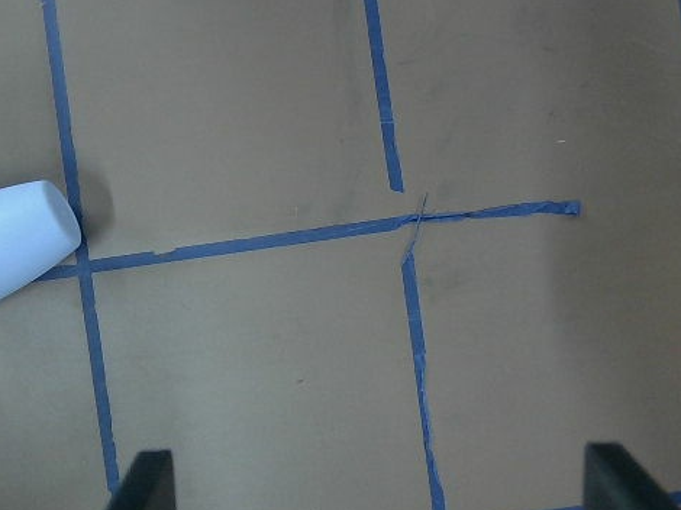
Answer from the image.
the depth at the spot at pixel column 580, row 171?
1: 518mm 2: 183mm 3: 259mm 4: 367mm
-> 1
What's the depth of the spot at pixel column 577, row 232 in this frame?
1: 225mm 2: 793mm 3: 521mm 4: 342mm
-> 3
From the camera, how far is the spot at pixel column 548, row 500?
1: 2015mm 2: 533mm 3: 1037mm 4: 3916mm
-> 2
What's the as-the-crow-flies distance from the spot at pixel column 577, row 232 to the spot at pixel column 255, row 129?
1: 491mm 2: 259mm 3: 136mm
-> 2
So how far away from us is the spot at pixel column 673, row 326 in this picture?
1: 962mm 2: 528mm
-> 2
